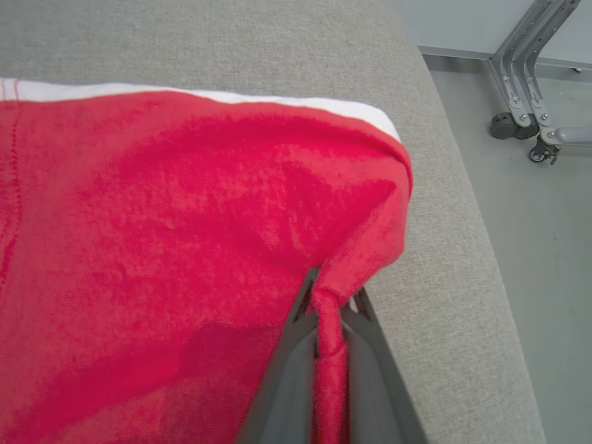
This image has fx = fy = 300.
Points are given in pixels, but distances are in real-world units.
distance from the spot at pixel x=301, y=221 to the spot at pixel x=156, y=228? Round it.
0.06 m
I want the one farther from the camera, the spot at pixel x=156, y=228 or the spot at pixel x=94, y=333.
The spot at pixel x=156, y=228
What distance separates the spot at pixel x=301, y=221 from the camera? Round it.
0.14 m
